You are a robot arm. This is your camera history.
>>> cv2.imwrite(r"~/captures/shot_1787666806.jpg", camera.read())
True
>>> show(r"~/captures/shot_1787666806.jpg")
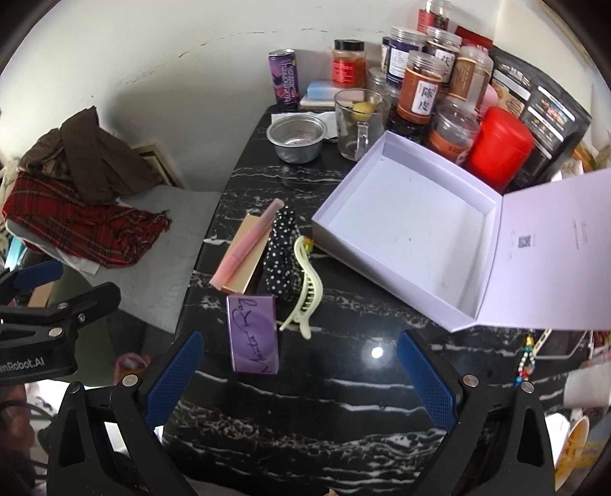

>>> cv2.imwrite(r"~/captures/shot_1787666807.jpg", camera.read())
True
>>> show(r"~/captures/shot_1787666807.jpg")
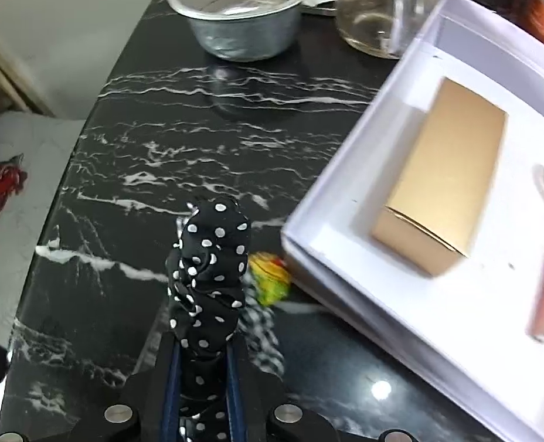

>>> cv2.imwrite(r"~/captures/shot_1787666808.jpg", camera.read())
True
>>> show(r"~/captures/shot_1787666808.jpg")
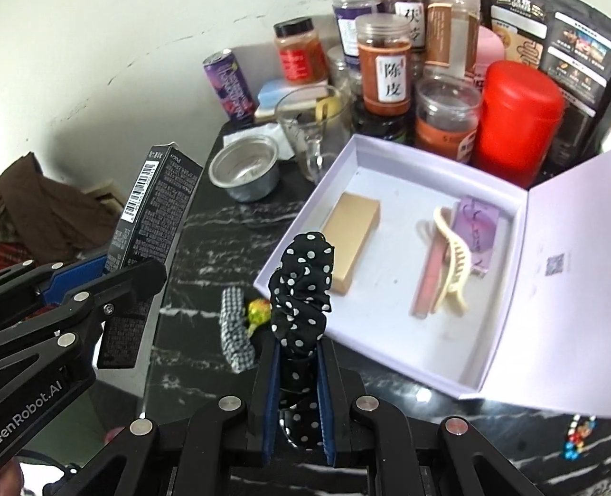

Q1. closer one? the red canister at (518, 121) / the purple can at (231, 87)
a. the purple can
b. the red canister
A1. b. the red canister

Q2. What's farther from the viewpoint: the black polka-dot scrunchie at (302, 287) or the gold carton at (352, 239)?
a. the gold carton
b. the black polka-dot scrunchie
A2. a. the gold carton

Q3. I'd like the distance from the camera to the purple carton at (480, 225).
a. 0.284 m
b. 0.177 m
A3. a. 0.284 m

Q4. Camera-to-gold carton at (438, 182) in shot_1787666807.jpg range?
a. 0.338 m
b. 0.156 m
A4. b. 0.156 m

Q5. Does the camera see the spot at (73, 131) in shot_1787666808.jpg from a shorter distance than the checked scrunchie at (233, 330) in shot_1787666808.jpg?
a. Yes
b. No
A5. b. No

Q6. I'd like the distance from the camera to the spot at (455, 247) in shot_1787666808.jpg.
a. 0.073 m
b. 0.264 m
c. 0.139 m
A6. b. 0.264 m

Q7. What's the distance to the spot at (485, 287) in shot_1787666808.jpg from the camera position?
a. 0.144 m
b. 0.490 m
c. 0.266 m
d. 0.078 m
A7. c. 0.266 m

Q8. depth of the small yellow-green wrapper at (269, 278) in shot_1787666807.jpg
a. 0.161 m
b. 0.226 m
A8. a. 0.161 m

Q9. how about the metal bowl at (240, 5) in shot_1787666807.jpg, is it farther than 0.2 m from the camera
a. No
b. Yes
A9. b. Yes

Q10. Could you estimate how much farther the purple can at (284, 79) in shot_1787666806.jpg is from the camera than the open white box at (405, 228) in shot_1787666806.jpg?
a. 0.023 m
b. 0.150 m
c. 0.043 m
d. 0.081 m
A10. d. 0.081 m

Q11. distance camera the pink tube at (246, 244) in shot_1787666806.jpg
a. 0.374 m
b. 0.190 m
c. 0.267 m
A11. c. 0.267 m

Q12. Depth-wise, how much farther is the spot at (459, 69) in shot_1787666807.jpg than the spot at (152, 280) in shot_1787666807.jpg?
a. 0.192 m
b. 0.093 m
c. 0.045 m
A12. c. 0.045 m

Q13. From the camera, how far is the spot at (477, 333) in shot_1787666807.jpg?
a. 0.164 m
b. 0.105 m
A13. a. 0.164 m

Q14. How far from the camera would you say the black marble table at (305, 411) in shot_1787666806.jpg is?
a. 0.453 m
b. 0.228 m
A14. b. 0.228 m

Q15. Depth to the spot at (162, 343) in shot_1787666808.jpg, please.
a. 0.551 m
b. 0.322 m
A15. b. 0.322 m

